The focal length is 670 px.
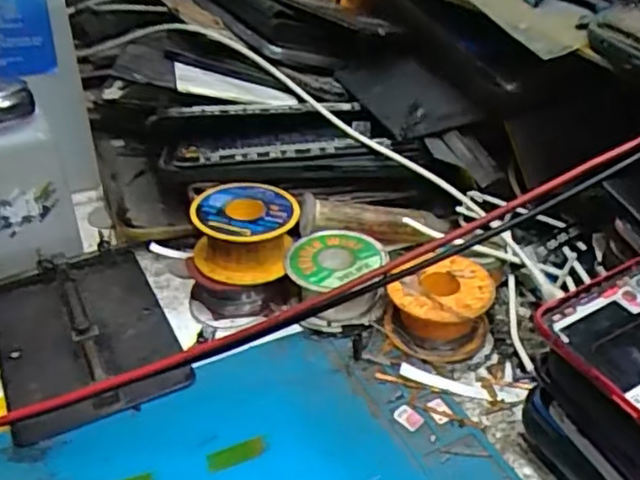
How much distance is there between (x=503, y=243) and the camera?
14.22 inches

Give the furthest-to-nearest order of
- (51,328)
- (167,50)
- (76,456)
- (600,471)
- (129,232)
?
(167,50)
(129,232)
(51,328)
(76,456)
(600,471)

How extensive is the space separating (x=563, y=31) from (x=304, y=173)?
167 millimetres

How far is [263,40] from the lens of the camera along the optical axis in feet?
1.440

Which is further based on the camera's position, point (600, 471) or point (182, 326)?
point (182, 326)

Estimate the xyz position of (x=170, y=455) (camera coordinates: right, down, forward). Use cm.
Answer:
(-6.4, 9.2, 29.0)

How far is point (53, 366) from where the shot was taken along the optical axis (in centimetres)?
33.2

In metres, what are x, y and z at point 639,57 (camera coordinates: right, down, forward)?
(0.130, -0.074, 0.265)

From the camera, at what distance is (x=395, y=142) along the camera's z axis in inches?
15.56

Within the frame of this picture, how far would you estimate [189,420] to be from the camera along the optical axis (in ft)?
1.000

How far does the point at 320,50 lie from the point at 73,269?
21.5cm

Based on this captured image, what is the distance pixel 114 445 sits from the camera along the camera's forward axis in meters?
0.294

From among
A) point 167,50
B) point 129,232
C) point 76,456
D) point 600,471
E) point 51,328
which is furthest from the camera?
point 167,50

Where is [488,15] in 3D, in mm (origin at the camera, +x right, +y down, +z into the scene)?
(89, -119, 349)

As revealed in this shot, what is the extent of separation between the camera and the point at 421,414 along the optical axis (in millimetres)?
305

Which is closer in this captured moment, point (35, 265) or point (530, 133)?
point (35, 265)

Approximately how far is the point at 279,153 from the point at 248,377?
13.9 centimetres

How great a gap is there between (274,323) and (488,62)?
0.221m

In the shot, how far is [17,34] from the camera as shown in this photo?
0.403 meters

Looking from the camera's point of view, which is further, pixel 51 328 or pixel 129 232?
pixel 129 232

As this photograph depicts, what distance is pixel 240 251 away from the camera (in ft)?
1.147

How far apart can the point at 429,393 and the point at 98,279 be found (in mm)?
198

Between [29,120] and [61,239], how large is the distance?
0.067m
